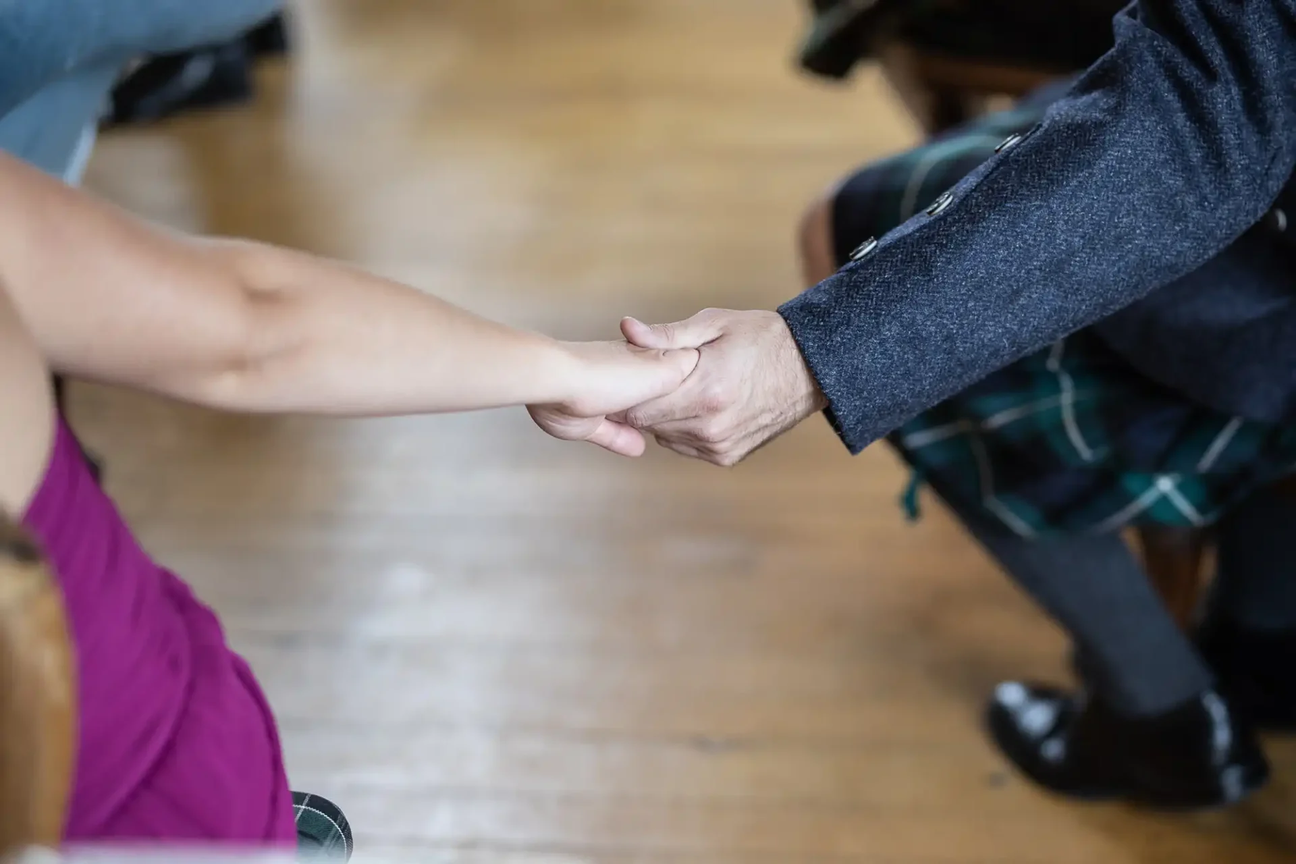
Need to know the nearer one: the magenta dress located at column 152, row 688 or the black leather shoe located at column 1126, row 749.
The magenta dress is closest.
